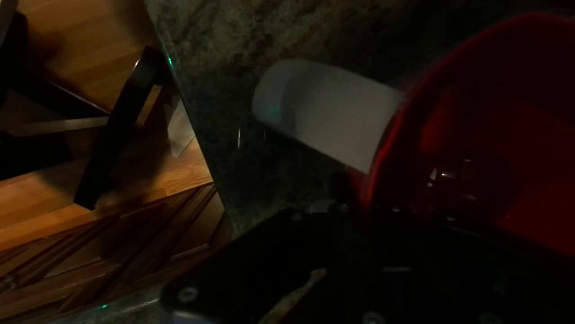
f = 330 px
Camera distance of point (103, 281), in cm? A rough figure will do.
56cm
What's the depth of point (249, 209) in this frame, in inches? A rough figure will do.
16in
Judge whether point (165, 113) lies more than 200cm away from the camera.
no
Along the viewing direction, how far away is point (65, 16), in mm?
1199mm
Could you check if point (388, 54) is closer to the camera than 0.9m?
yes
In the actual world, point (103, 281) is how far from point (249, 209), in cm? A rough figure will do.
33cm
